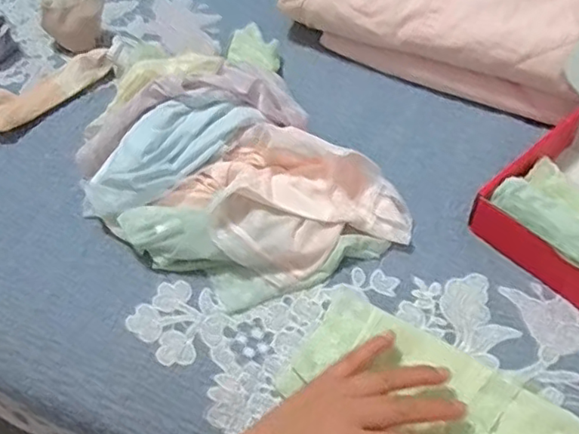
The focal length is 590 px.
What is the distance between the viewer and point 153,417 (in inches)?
17.58

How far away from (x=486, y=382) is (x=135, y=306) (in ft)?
0.89

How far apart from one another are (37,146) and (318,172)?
26.8cm

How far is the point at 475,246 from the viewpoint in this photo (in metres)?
0.52

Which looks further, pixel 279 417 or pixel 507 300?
pixel 507 300

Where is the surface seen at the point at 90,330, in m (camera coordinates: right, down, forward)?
(-0.156, 0.089, 0.461)

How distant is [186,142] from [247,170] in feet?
0.19

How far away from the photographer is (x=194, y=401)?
1.471 feet

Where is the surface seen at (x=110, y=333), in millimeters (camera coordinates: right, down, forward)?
(-141, 91, 462)

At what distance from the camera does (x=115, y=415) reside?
17.67 inches

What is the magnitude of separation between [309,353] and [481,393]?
125mm

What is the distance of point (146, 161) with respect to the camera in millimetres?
488

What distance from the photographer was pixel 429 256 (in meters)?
0.52

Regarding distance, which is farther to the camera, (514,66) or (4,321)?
(514,66)

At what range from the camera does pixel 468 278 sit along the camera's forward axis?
0.50m

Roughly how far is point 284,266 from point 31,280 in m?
0.21

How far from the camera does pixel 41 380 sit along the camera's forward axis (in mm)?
460

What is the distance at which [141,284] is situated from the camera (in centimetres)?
48.6

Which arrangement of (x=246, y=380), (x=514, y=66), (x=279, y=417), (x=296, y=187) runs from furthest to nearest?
(x=514, y=66), (x=296, y=187), (x=246, y=380), (x=279, y=417)

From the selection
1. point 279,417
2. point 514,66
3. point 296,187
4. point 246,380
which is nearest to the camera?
point 279,417

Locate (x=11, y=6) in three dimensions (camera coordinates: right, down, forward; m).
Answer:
(-0.312, -0.236, 0.640)

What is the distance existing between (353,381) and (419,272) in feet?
0.45

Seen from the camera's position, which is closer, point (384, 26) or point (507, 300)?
point (507, 300)
